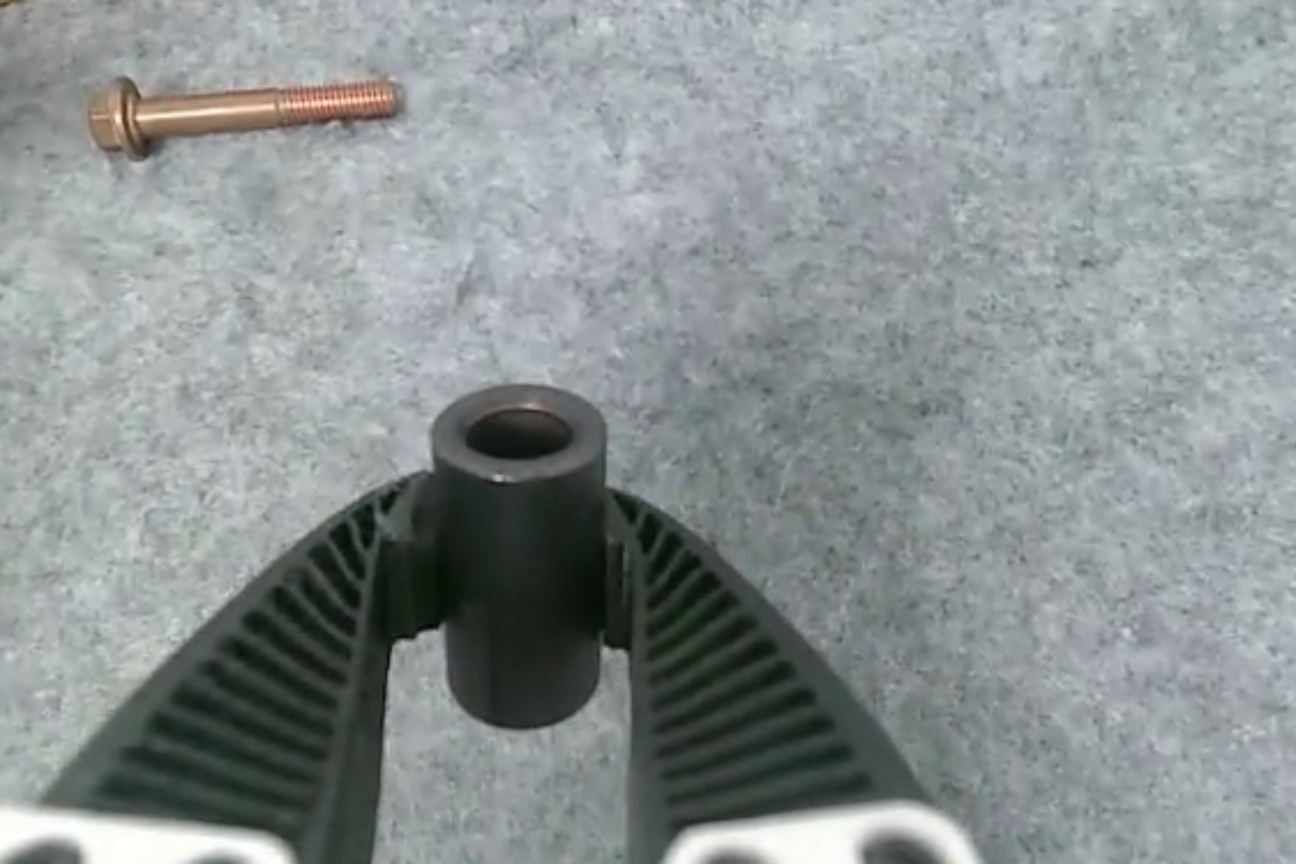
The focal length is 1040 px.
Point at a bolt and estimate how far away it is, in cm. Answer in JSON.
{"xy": [125, 120], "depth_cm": 25.9}
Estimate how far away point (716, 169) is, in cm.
26.4
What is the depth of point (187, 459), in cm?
23.7
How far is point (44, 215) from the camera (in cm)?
26.5
